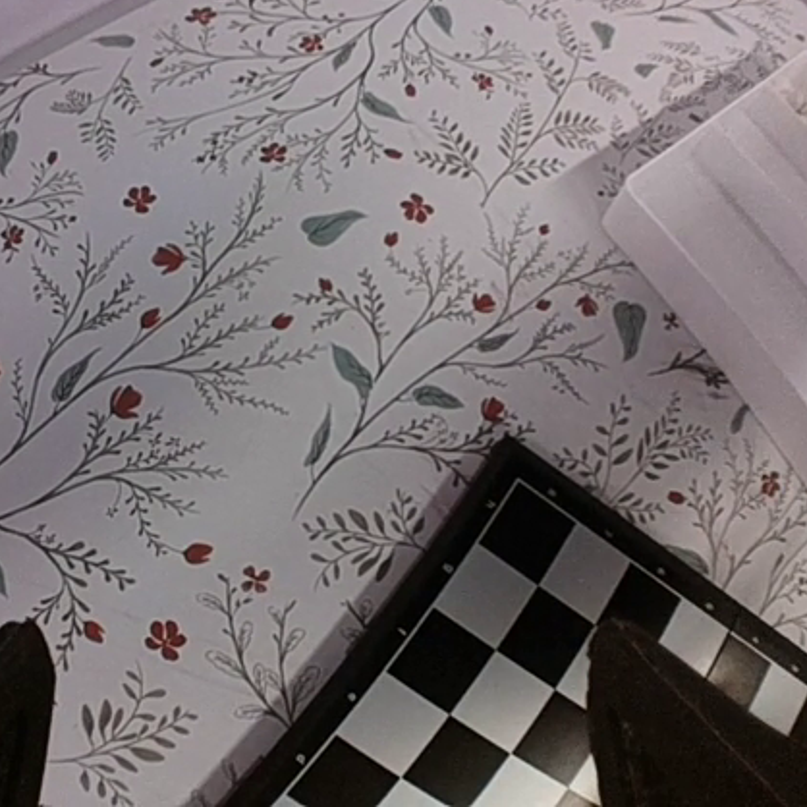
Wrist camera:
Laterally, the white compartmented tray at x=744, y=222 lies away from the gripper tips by 255 mm right.
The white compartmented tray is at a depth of 335 mm.
